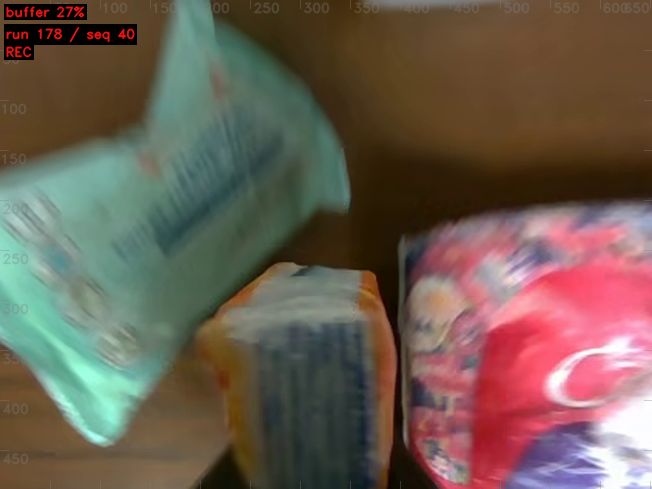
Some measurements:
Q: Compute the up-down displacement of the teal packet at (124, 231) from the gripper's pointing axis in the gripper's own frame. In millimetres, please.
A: 22 mm up
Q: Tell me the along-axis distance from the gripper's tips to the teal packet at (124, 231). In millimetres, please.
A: About 63 mm
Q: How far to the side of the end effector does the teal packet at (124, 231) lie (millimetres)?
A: 53 mm to the left
